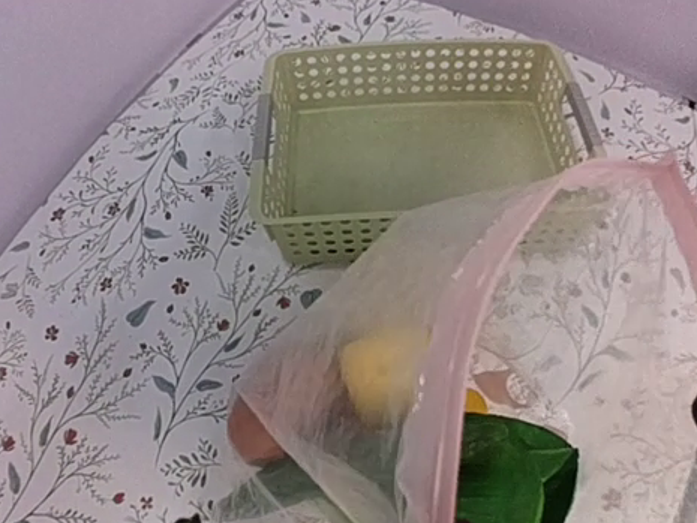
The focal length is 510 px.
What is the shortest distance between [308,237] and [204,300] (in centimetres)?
11.5

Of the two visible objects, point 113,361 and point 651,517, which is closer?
point 651,517

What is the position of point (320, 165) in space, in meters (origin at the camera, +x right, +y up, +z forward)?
(-0.028, 0.095, 0.503)

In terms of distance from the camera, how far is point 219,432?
38.4cm

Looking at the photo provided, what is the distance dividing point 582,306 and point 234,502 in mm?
331

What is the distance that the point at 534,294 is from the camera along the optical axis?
0.423 meters

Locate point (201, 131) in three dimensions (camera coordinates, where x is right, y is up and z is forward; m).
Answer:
(-0.163, 0.147, 0.543)

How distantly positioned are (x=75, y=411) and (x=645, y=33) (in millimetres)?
781

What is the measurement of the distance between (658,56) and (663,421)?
0.478m

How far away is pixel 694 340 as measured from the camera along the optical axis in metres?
0.389

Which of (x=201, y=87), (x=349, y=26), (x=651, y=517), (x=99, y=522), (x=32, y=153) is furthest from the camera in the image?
(x=349, y=26)

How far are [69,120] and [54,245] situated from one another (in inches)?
6.11

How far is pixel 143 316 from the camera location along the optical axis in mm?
438

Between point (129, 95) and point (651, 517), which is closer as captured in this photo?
point (651, 517)

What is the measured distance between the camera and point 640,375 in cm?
38.0

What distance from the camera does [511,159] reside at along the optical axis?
19.37 inches

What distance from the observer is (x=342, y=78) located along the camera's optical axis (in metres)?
0.504

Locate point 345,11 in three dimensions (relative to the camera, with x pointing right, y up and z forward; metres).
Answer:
(-0.001, 0.338, 0.636)

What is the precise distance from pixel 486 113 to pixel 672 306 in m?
0.274

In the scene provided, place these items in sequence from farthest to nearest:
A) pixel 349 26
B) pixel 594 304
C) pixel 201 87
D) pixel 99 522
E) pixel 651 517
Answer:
pixel 349 26
pixel 201 87
pixel 594 304
pixel 99 522
pixel 651 517

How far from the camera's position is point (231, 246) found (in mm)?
467

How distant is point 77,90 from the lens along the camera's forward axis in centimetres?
51.8
